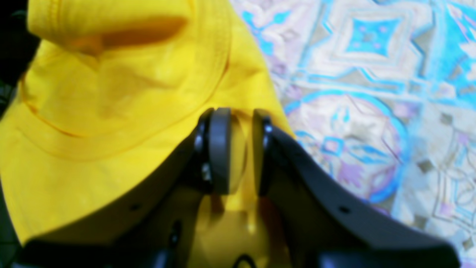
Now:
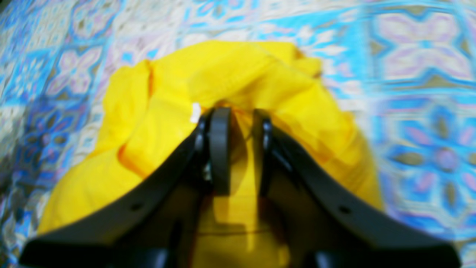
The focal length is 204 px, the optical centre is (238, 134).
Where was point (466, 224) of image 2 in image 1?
out of view
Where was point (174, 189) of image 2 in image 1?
on the gripper
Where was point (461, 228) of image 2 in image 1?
out of view
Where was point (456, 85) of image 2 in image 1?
out of view
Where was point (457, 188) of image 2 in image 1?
out of view
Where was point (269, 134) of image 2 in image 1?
on the gripper
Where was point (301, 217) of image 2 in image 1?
on the gripper
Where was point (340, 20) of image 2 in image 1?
out of view
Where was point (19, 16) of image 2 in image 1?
out of view
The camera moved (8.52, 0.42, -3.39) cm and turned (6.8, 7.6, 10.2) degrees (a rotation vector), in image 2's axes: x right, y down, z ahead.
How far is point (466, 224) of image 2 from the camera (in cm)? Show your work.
Same point in image 1: out of view, so can't triangulate
Estimated depth ≈ 12.2 cm
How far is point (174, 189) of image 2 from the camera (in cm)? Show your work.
Same point in image 1: it moves with the camera, so can't triangulate
Estimated depth ≈ 6.8 cm
